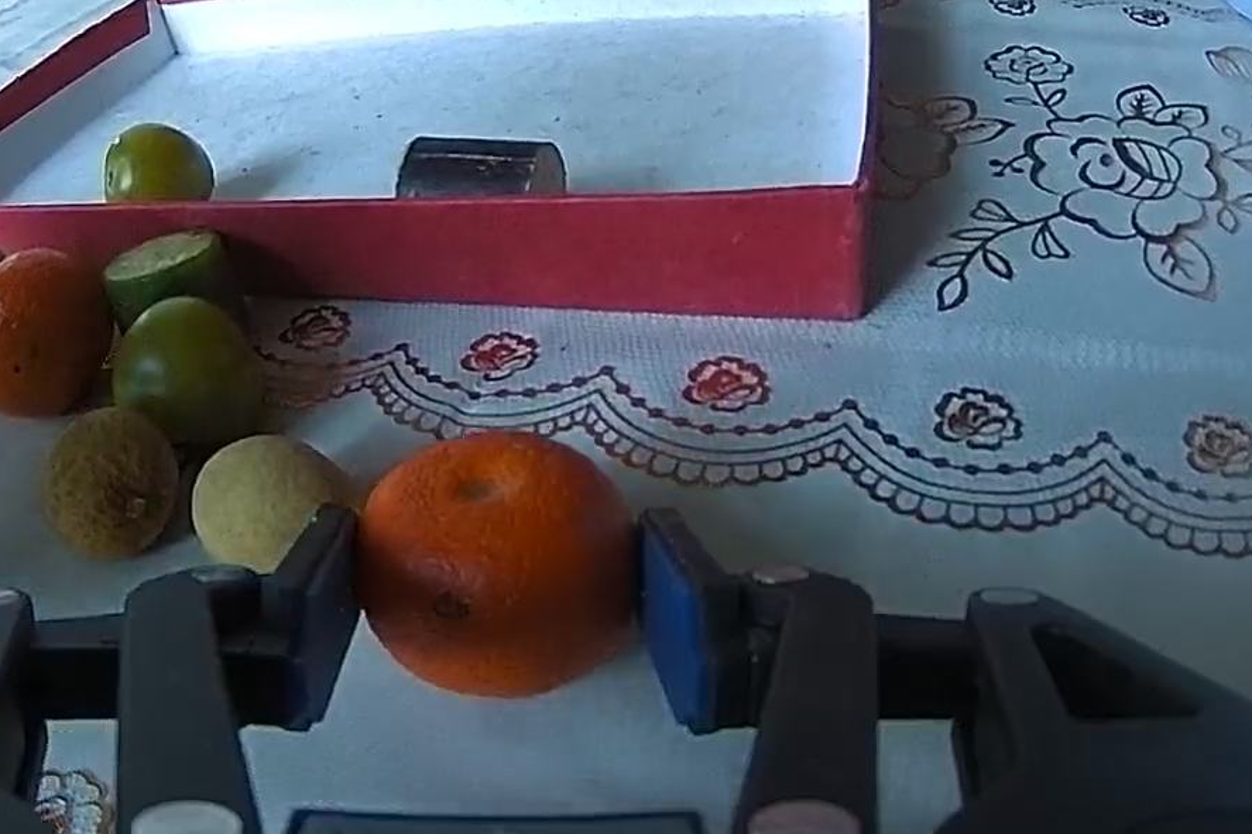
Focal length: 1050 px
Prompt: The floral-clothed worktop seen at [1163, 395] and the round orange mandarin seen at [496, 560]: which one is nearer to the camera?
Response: round orange mandarin

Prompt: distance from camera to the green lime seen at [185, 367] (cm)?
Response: 21.8

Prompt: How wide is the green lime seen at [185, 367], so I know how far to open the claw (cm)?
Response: 3.6

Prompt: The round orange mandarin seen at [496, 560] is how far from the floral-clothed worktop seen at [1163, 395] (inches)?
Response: 5.8

